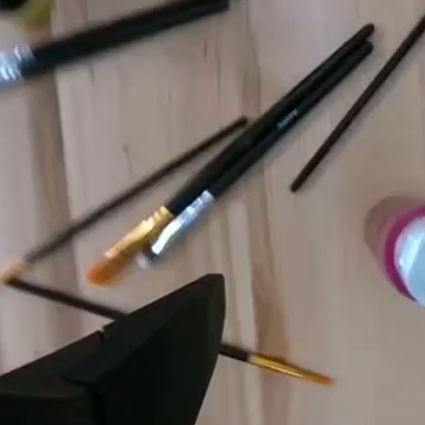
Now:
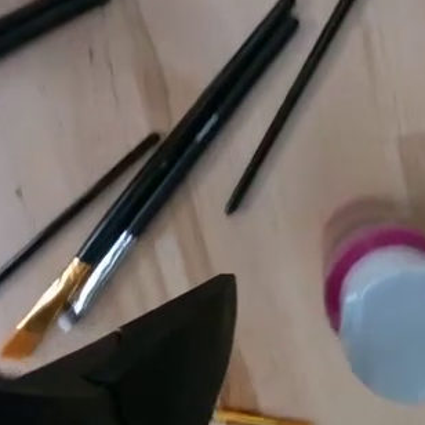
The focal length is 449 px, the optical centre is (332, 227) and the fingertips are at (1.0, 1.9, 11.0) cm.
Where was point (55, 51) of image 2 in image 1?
[178, 43]
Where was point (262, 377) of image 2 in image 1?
[296, 328]
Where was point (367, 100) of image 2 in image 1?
[417, 116]
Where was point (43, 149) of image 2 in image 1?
[153, 117]
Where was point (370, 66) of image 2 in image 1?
[423, 90]
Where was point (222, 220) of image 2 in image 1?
[287, 195]
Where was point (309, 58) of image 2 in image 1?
[377, 76]
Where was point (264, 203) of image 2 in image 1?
[322, 187]
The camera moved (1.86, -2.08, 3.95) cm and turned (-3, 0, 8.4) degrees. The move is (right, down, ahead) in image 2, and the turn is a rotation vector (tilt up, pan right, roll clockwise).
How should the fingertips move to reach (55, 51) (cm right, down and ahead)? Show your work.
Match in image 1: (178, 43)
Lens distortion: small
Corrected for the turn = (178, 43) rotated by (3, 0, -8.4) degrees = (147, 40)
Disparity in x = 147 - 55 = 92 px
Pixels from centre = 147 - 332 = -185 px
Depth = (focal length * move right - pixels from centre * move ahead) / disparity = (449 * 1.86 - (-185) * 3.95) / 92 = (835.14 - (-730.75)) / 92 = 1565.89 / 92 = 17.0 cm
Right of the camera ~ -10.6 cm
Down from the camera ~ -6.8 cm
Offset = (right, down, depth) - fingertips = (-10.6, -6.8, 17.0) - (1.0, 1.9, 11.0) = (-11.6, -8.7, 6.0) cm
Would closing now pinch that exact spot? no
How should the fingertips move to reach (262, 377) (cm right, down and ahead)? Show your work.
Match in image 1: (296, 328)
Lens distortion: small
Corrected for the turn = (296, 328) rotated by (3, 0, -8.4) degrees = (310, 308)
Disparity in y = 308 - 377 = -69 px
Pixels from centre = 308 - 227 = 81 px
Depth = (focal length * move down - pixels from centre * move ahead) / disparity = (449 * (-2.08) - 81 * 3.95) / (-69) = (-933.92 - 319.95) / (-69) = -1253.87 / (-69) = 18.2 cm
Right of the camera = (x - centre x) * depth / focal length = (262 - 332) * 18.2 / 449 = -2.8 cm
Down from the camera = (y - centre y) * depth / focal length = (377 - 227) * 18.2 / 449 = 6.1 cm
Offset = (right, down, depth) - fingertips = (-2.8, 6.1, 18.2) - (1.0, 1.9, 11.0) = (-3.8, 4.2, 7.2) cm
Would closing now pinch that exact spot? no
